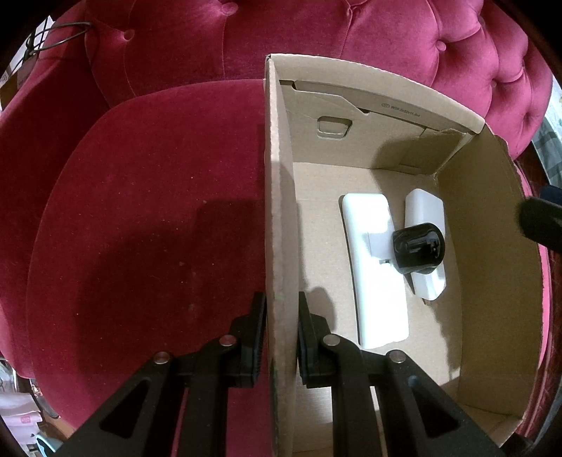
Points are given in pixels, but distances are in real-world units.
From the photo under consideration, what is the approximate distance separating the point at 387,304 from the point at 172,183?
23.0cm

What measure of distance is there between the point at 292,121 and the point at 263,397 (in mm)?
220

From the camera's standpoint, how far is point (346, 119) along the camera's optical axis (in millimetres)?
152

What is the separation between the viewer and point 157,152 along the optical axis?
0.216 m

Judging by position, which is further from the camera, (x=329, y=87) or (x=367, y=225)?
(x=367, y=225)

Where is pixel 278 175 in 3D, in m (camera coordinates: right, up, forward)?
(0.000, 0.023, 0.073)

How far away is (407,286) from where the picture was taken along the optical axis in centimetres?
17.3

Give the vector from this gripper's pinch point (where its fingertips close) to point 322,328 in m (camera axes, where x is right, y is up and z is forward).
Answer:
(0.019, -0.002, -0.044)

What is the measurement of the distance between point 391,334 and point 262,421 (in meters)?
0.127

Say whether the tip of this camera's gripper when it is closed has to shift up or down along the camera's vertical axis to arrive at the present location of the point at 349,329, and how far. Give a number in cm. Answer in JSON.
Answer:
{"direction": "down", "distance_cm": 3.6}

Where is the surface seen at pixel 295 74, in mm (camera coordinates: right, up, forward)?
(12, 111, 112)

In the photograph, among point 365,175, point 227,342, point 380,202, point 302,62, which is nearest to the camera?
point 227,342

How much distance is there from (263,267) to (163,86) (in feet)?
1.208

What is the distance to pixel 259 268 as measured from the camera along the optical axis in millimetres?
174

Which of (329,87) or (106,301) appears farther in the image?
(106,301)

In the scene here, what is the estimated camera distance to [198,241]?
0.590 feet

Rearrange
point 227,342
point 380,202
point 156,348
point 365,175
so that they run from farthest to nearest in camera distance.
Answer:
point 365,175, point 380,202, point 156,348, point 227,342

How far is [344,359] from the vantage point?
0.066 m

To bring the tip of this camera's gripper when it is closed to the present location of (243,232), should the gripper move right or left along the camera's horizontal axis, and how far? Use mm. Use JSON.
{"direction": "left", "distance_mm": 28}

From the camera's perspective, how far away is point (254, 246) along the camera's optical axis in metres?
0.180

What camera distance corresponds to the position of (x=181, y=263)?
0.567 feet

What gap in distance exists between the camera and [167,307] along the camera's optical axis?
16.0 centimetres

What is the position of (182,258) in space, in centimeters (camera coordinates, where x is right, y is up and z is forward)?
(-8.2, -1.4, 17.4)

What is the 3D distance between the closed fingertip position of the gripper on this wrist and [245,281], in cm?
4.7

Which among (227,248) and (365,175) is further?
(365,175)

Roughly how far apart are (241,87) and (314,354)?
1.147 ft

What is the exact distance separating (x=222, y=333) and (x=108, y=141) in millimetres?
319
